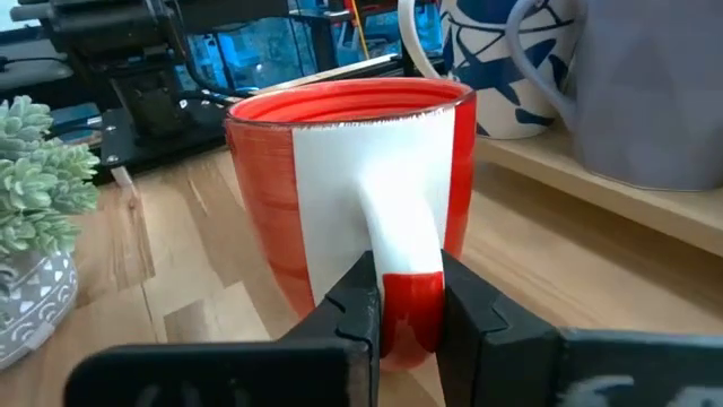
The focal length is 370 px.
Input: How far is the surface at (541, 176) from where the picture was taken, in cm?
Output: Looks like 20.4 centimetres.
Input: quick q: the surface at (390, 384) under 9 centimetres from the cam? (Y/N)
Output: N
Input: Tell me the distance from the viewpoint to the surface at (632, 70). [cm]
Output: It's about 14.7 centimetres away.
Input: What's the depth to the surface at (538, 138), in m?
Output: It's 0.221 metres away.
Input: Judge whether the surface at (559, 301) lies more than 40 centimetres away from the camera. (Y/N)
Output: N
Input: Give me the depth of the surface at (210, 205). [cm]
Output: Its depth is about 29.5 centimetres.
